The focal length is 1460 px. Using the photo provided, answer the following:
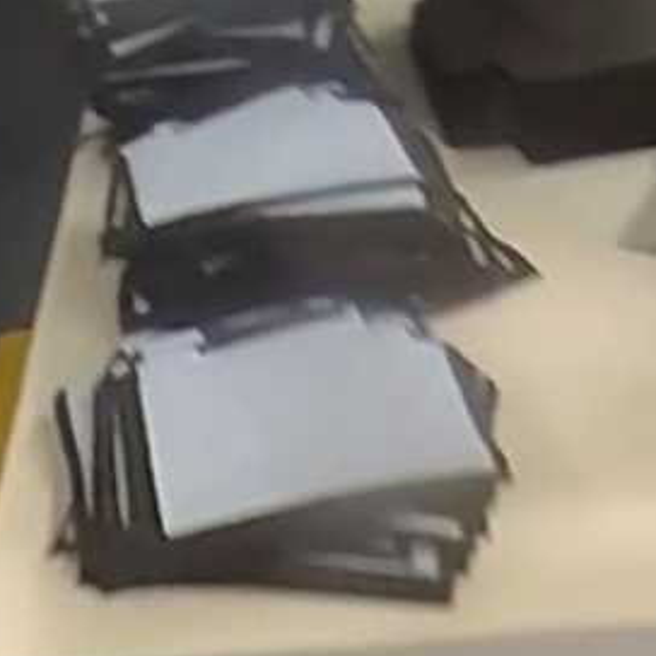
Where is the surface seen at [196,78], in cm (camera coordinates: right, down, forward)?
(-8.7, -16.6, 97.6)

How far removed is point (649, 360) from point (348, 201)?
193mm

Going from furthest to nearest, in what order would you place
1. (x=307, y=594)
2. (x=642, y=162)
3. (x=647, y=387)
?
(x=642, y=162) > (x=647, y=387) > (x=307, y=594)

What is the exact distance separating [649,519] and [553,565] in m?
0.061

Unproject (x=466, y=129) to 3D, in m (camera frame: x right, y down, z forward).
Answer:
(0.096, -0.138, 1.009)

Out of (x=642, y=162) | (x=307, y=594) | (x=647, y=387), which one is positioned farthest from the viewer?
(x=642, y=162)

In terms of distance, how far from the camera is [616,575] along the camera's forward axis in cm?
71.0

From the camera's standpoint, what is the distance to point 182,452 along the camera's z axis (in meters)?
0.722

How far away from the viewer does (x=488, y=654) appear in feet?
2.167

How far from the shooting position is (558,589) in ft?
2.295

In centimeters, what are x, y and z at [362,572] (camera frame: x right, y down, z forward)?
(1.7, 11.2, 68.7)

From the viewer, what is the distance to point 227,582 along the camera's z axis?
2.266 ft

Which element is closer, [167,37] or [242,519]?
[242,519]

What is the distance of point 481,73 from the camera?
3.220 feet

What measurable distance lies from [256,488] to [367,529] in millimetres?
57

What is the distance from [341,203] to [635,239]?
21.0 centimetres

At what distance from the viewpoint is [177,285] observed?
0.823 meters

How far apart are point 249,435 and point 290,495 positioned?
39 mm

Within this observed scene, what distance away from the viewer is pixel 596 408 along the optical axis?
80.0 cm

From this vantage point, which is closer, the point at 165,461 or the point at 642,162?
the point at 165,461

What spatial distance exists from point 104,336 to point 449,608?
10.58 inches

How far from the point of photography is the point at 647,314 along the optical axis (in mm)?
849

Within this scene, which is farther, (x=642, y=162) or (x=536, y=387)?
(x=642, y=162)
